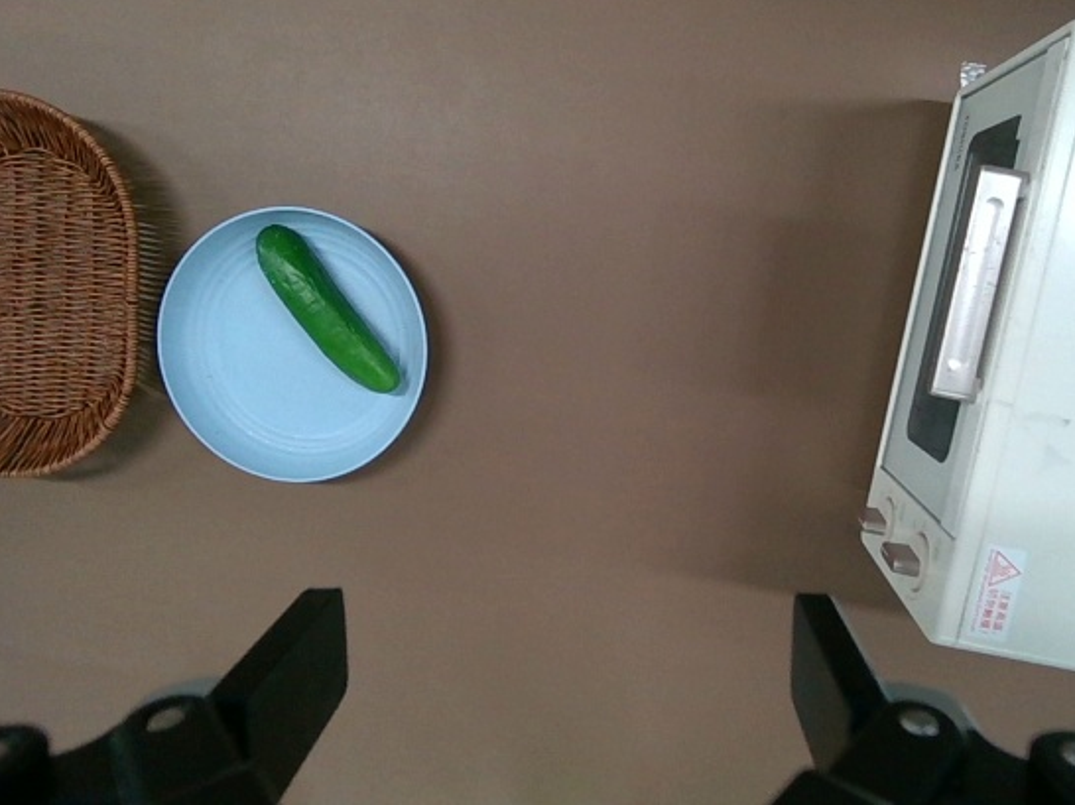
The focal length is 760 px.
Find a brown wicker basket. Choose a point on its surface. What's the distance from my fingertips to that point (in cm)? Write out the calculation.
Where the fingertips would meet: at (583, 594), depth ≈ 15.5 cm
Brown wicker basket: at (63, 223), depth ≈ 63.8 cm
Forward = object depth - fingertip depth = 63.8 - 15.5 = 48.3 cm
Right of the fingertips ≈ -47.2 cm
Down from the fingertips ≈ -14.7 cm
Distance = √(forward² + right² + down²) = √(48.3² + (-47.2)² + (-14.7)²) = 69.1 cm
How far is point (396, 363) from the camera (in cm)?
63.4
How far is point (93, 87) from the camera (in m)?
0.63
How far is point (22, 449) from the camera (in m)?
0.64
